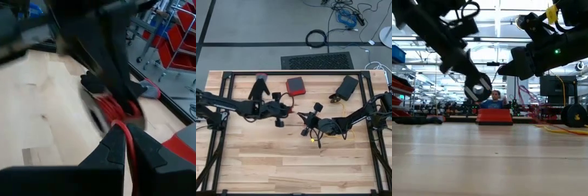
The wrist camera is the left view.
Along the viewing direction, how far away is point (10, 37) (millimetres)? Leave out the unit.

122

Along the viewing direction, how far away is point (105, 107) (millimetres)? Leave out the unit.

161

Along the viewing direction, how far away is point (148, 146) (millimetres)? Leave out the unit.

72

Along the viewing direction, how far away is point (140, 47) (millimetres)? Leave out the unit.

3778

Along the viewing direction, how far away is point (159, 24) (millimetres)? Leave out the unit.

3104

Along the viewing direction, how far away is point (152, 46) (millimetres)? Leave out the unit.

3264

